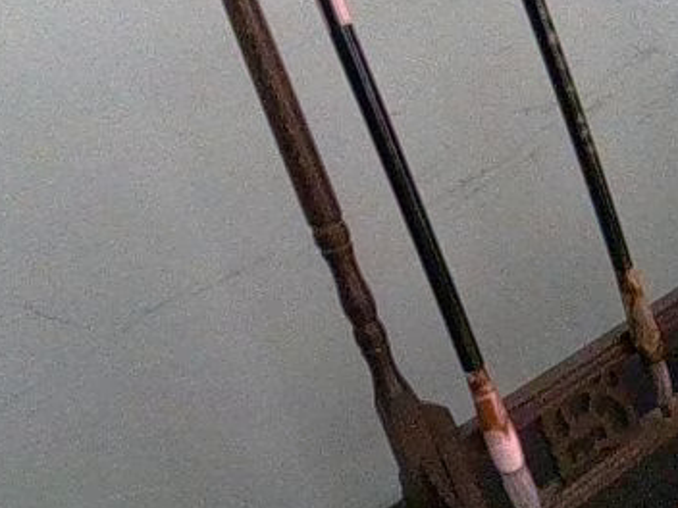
the surface at <103, 441> depth value: 397 millimetres
the surface at <655, 499> compared to the surface at <295, 380>, nearer: the surface at <655, 499>
the surface at <324, 52> distance from lens: 408 millimetres
camera range to the surface at <66, 37>: 360 millimetres
range the surface at <324, 52> to the surface at <603, 387>: 221 millimetres
range to the surface at <603, 387>: 317 millimetres
